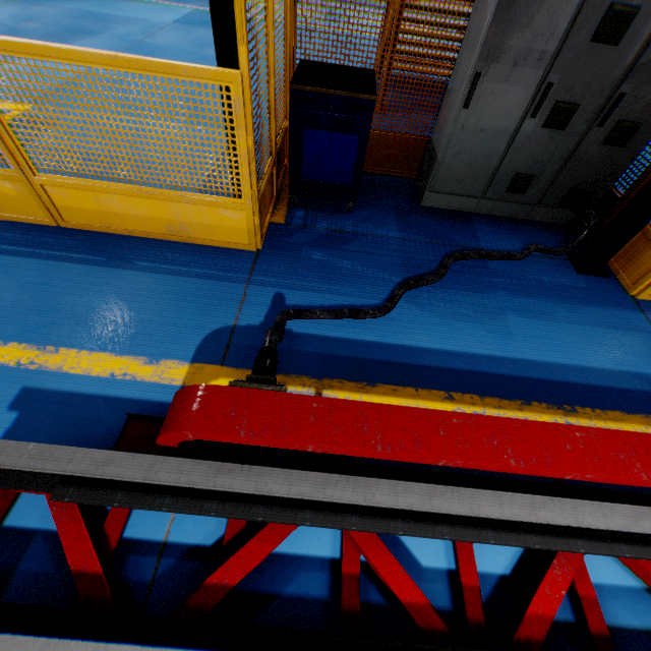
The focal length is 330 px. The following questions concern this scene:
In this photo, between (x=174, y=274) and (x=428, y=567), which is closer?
(x=428, y=567)

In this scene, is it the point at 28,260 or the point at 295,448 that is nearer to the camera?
the point at 295,448

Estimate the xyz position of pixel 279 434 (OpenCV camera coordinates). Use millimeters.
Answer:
(-229, 540, 1607)

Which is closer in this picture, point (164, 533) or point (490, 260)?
point (164, 533)

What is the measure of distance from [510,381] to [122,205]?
3799mm

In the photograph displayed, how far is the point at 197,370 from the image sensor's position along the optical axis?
2.45 metres

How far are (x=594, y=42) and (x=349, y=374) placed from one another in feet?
11.8

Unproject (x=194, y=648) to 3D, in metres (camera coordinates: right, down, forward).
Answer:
(-0.52, 1.28, 1.29)

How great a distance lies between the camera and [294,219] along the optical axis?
375 cm

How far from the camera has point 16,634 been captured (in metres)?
1.26

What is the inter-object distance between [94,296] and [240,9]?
236cm

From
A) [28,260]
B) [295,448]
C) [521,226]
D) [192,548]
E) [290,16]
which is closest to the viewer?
[295,448]

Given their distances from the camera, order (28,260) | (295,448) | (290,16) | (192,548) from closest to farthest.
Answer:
(295,448), (192,548), (28,260), (290,16)

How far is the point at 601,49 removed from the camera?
288cm

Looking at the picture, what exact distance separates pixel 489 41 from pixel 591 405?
3.25 m

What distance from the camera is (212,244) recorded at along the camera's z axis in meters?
3.32

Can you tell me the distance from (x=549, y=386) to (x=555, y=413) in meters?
0.25

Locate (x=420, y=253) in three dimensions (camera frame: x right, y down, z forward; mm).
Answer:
(1048, -790, 3588)

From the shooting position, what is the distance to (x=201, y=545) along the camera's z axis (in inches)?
70.9

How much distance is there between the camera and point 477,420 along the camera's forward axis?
5.77ft

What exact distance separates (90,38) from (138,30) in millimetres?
1314

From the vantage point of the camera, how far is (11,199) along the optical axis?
3.11 meters

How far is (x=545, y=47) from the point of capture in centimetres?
290
